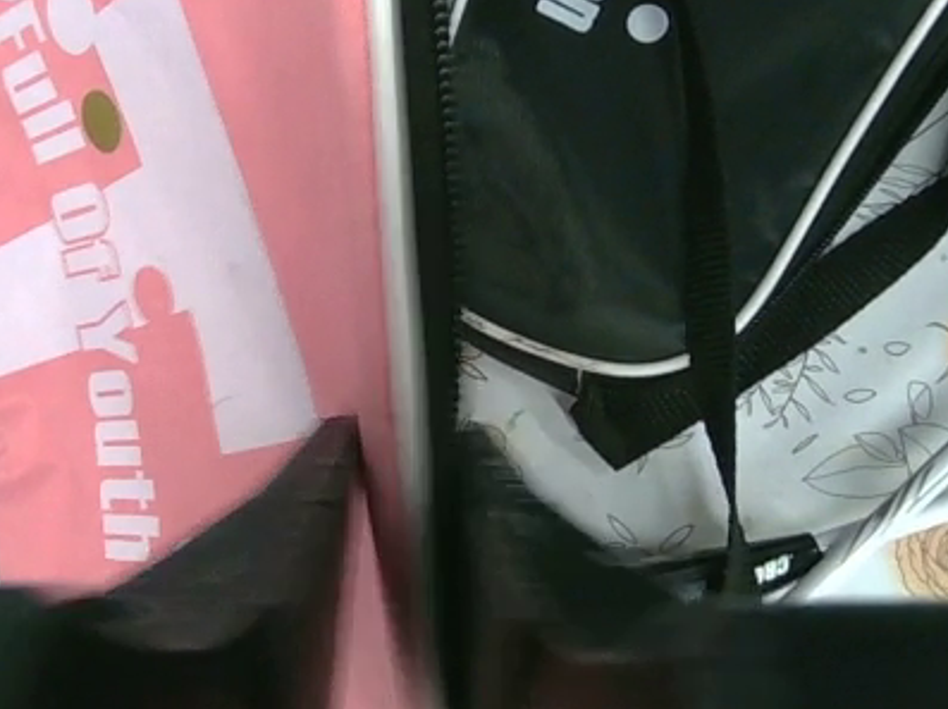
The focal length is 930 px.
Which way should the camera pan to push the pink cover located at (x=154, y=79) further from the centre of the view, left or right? Right
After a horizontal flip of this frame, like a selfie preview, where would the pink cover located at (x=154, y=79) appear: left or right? Right
